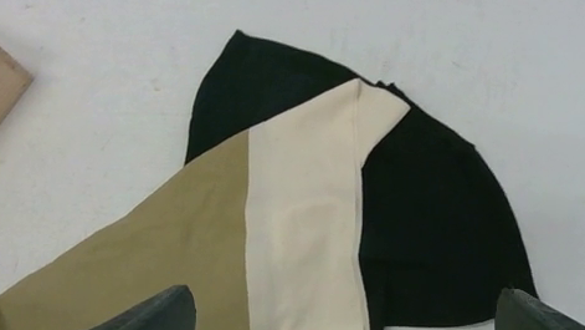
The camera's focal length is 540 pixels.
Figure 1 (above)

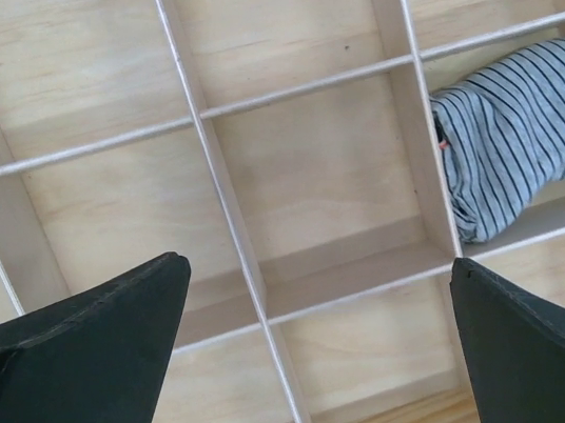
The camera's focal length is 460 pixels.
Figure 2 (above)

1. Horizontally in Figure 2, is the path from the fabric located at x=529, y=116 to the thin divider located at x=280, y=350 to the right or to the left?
left
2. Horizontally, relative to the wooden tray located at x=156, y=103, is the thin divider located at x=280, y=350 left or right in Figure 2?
right
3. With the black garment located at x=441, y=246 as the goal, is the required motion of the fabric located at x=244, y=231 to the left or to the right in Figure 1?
right
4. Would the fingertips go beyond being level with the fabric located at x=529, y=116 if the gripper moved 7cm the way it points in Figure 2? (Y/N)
N
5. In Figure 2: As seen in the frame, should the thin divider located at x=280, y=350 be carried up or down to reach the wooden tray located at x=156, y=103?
up
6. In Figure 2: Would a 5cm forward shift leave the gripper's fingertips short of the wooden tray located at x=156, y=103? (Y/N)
Y
